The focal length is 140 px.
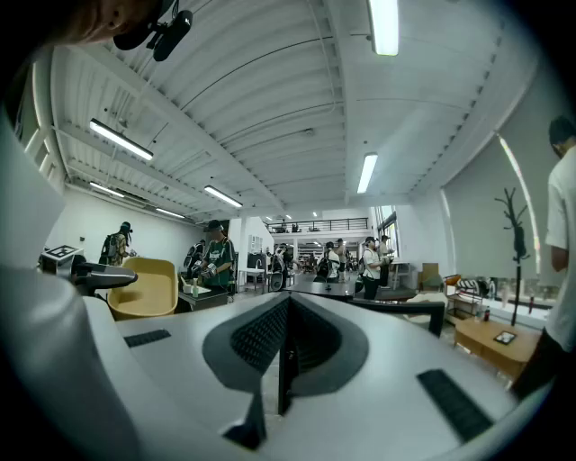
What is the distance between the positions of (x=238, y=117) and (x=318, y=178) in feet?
6.049

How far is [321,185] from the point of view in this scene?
2.922 m

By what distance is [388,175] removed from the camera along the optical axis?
2304mm

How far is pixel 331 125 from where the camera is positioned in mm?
1442

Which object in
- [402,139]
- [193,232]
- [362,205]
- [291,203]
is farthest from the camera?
[193,232]

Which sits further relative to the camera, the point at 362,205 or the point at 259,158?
the point at 362,205

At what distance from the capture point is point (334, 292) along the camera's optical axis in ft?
2.087

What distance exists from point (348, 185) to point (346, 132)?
56.06 inches

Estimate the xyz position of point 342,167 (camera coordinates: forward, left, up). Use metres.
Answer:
(2.273, -0.959, 1.096)

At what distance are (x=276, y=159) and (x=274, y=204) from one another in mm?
1898

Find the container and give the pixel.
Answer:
(143,288)

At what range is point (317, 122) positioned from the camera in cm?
142.2

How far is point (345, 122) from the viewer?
1354mm

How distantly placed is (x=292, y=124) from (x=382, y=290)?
13.953 feet

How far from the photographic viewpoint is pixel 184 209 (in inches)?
168.29

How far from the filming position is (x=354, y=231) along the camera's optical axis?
208.92 inches

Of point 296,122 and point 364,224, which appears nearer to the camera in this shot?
point 296,122

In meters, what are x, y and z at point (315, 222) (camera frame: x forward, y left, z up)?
(5.513, -1.053, 0.211)
